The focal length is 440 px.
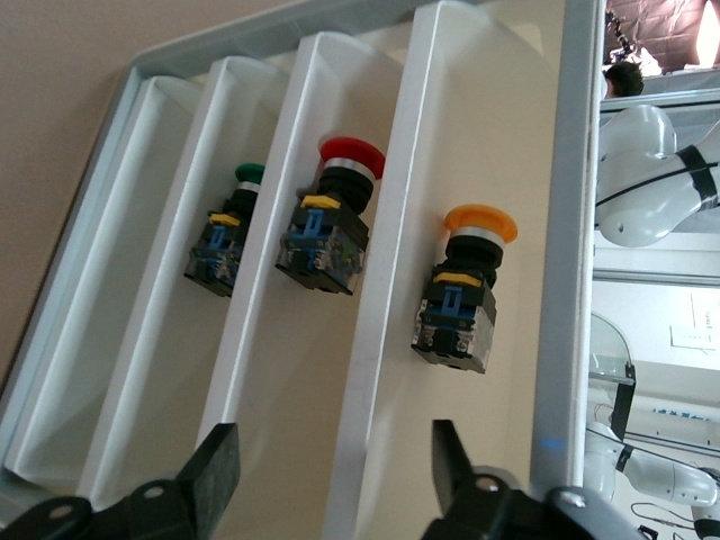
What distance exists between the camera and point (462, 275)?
0.667 ft

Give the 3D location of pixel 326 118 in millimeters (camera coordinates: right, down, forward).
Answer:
(-20, -84, 234)

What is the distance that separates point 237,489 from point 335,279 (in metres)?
0.10

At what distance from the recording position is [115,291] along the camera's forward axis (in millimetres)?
268

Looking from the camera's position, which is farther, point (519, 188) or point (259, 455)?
point (519, 188)

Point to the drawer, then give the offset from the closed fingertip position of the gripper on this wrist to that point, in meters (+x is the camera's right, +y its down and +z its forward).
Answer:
(495, 68), offset (0.076, -0.165, 0.051)

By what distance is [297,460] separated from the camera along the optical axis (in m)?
0.21

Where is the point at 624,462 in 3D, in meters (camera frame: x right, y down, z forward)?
(0.744, 0.535, 1.229)

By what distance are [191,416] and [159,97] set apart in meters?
0.21

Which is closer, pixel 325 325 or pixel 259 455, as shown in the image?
pixel 259 455

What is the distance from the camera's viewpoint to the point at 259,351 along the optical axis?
0.653ft

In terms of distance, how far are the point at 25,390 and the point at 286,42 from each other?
243 mm

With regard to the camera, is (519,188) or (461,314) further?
(519,188)

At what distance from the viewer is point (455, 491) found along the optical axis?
0.12 metres

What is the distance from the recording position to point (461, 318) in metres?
0.20

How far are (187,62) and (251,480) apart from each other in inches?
9.65

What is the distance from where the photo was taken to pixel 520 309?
0.28m

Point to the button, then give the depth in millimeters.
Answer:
(461, 298), 199 millimeters

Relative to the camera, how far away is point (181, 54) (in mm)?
267
